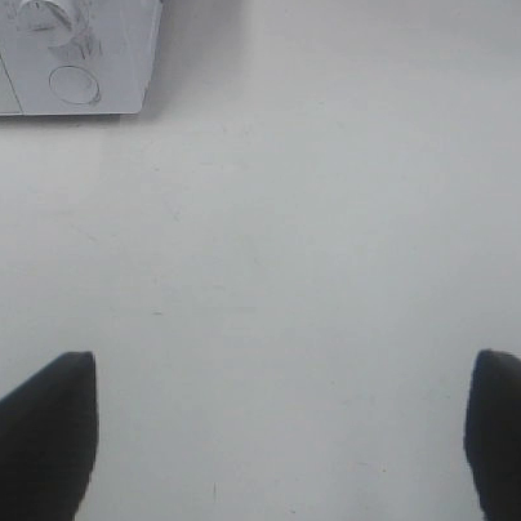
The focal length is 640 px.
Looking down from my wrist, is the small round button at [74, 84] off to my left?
Yes

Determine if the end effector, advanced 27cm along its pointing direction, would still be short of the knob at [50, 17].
Yes

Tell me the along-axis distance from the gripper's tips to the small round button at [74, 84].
Still 39.8cm.

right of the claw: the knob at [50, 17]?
No

